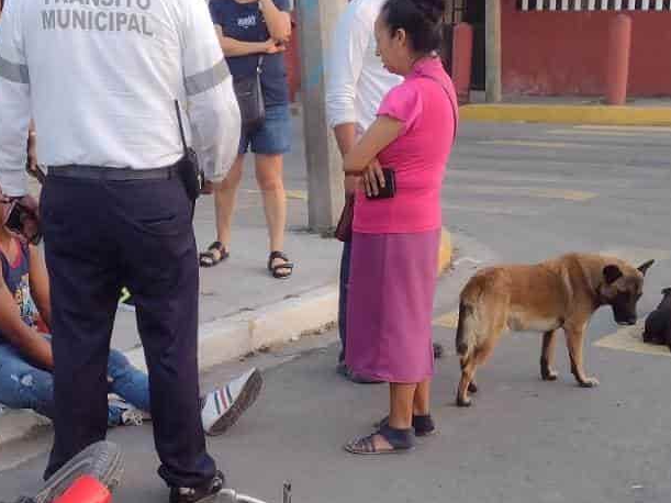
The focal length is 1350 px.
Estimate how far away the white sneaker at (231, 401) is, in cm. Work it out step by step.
Edge pixels: (201, 423), (262, 377)
Physical span across the view ≈ 31.2 cm
Span in pixels = √((262 - 201)² + (423 - 377)²) = 76 px
Distance = focal length · physical span / span in pixels = 1350 · 31.2 / 76 = 554.2 cm
